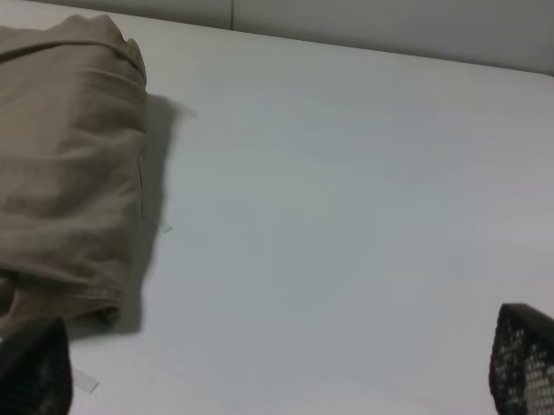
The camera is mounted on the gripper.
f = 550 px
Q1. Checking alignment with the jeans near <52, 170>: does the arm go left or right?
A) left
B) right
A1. A) left

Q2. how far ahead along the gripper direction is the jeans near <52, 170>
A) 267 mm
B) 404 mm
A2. A) 267 mm

